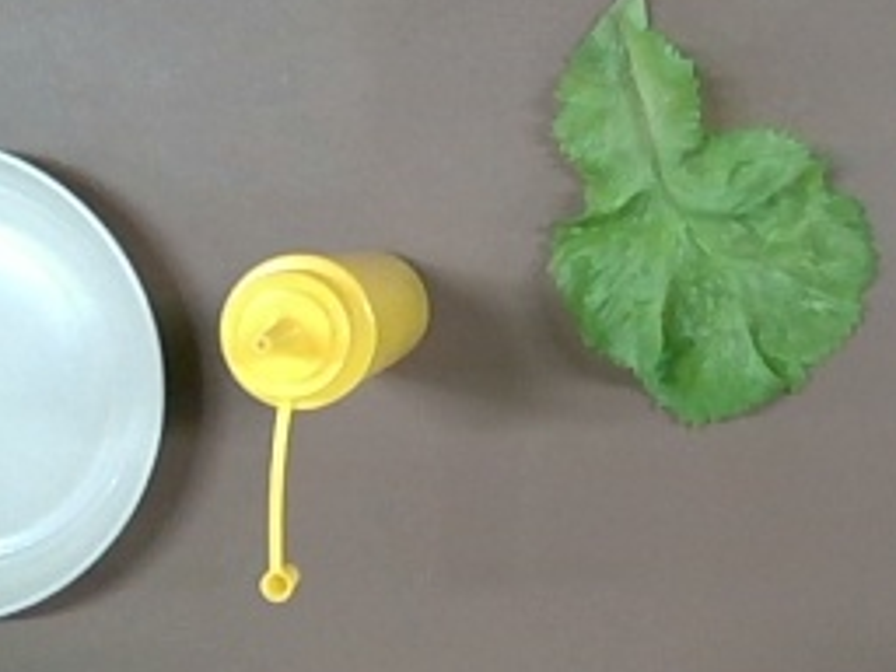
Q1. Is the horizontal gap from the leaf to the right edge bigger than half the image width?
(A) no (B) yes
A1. A

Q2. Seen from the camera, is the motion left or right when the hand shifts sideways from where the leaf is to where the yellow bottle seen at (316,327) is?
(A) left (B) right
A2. A

